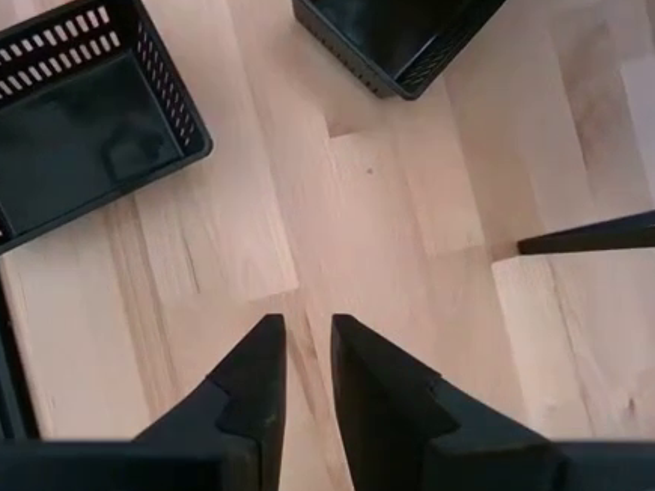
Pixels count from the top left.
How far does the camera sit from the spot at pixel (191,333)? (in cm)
32.7
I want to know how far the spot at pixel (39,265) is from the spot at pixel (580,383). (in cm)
40.2
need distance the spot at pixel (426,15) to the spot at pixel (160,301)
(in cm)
28.6
